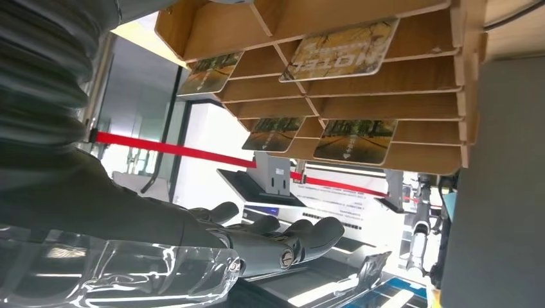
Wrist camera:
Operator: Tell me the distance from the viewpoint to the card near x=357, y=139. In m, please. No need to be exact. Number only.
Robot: 0.20
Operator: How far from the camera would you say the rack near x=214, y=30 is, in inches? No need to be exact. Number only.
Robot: 8
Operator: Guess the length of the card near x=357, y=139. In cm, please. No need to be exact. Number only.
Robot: 5
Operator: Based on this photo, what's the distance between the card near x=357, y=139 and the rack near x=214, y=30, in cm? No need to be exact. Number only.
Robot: 14
